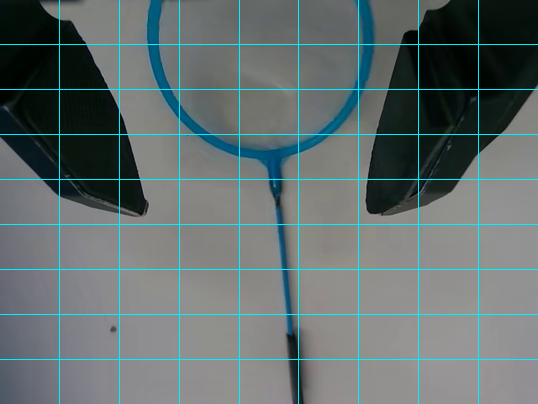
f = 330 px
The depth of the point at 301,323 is 13.4cm.
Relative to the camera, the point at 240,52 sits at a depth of 11.3cm.
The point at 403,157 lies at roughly 7.1cm from the camera.
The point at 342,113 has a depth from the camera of 11.4cm.
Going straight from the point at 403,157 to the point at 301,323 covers 8.8cm.
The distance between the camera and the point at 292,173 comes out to 12.2cm.
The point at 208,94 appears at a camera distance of 11.5cm.
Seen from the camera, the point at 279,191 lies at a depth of 12.2cm.
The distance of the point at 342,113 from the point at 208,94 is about 4.7cm.
